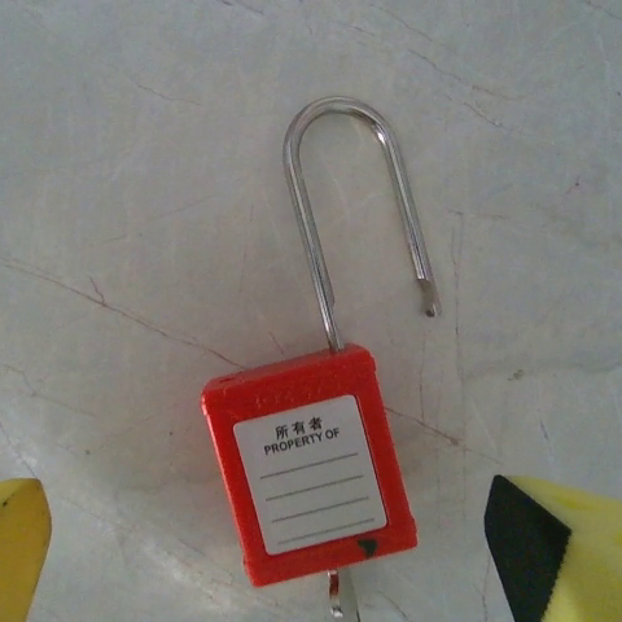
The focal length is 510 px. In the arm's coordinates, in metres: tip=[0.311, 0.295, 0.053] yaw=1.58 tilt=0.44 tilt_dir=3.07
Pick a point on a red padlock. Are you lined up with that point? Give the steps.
Red padlock: at (298, 426)
Going straight down, the gripper lands at: (264, 474)
Gap right in the picture ≈ 0.007 m
Gap up in the picture ≈ 0.010 m
Picture right, in the arm's axes = (cos(yaw), sin(yaw)) = (cos(1.58), sin(1.58)) = (-0.009, 1.000)
Picture up, in the arm's axes = (-sin(yaw), cos(yaw)) = (-1.000, -0.009)
Move = gap right × picture right + gap up × picture up = 0.007 × (-0.009, 1.000) + 0.010 × (-1.000, -0.009) = (-0.010, 0.007) m
New position = tip + move = (0.311, 0.295) + (-0.010, 0.007) = (0.301, 0.302) m
Distance to move = √((-0.010)² + 0.007²) = 0.012 m
Lined up (within 0.02 m)? 0.012 < 0.02, so yes
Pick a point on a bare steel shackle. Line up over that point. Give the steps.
Bare steel shackle: at (350, 106)
Going straight down, the gripper lands at: (264, 474)
Gap right in the picture ≈ 0.023 m
Gap up in the picture ≈ 0.085 m
Picture right, in the arm's axes = (cos(yaw), sin(yaw)) = (cos(1.58), sin(1.58)) = (-0.009, 1.000)
Picture up, in the arm's axes = (-sin(yaw), cos(yaw)) = (-1.000, -0.009)
Move = gap right × picture right + gap up × picture up = 0.023 × (-0.009, 1.000) + 0.085 × (-1.000, -0.009) = (-0.085, 0.022) m
New position = tip + move = (0.311, 0.295) + (-0.085, 0.022) = (0.226, 0.317) m
Distance to move = √((-0.085)² + 0.022²) = 0.088 m
Lined up before the move (within 0.02 m)? 0.088 ≥ 0.02, so no
